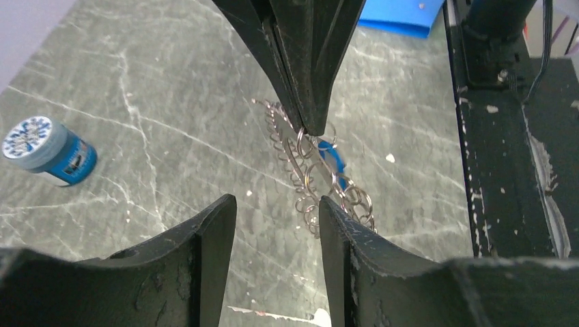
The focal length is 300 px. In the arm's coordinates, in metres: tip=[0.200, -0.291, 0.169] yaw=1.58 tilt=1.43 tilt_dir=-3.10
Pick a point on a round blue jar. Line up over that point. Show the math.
Round blue jar: at (45, 149)
Spot straight below the gripper: (312, 266)
Error right in the image ≈ -0.287 m
Error up in the image ≈ 0.117 m
Image right, in the arm's axes = (cos(yaw), sin(yaw)) = (cos(1.58), sin(1.58)) = (-0.009, 1.000)
Image up, in the arm's axes = (-sin(yaw), cos(yaw)) = (-1.000, -0.009)
Move = error right · image right + error up · image up = -0.287 · (-0.009, 1.000) + 0.117 · (-1.000, -0.009) = (-0.114, -0.288) m
New position = tip + move = (0.200, -0.291) + (-0.114, -0.288) = (0.086, -0.579) m
Length of the move = √((-0.114)² + (-0.288)²) = 0.310 m
Lined up to begin with (within 0.02 m)? 0.310 ≥ 0.02, so no
